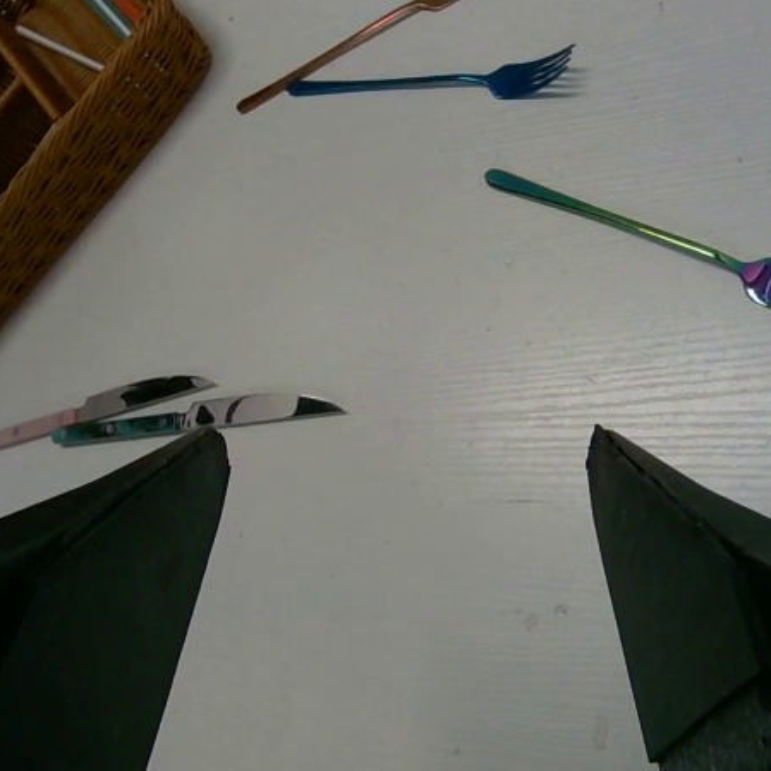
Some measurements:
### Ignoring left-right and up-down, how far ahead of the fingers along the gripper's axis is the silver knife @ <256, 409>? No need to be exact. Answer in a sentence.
To be level with the silver knife @ <256, 409>, the gripper must still advance 16 centimetres.

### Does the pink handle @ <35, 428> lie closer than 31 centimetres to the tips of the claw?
No.

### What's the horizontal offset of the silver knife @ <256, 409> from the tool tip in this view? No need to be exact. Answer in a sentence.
The sideways correction needed to align the end effector with the silver knife @ <256, 409> is 10 centimetres left.

